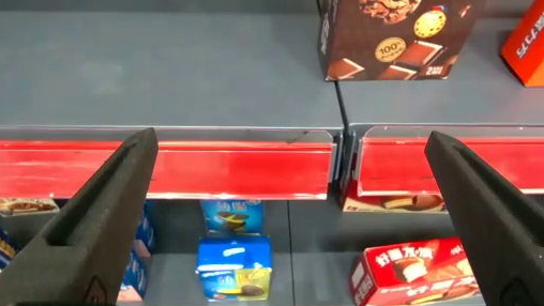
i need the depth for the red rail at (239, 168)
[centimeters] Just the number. 22.2
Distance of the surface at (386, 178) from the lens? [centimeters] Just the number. 22.7
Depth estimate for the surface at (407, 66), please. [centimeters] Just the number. 23.8
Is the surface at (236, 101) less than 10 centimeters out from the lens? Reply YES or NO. NO
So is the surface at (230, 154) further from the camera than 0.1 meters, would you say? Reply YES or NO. YES
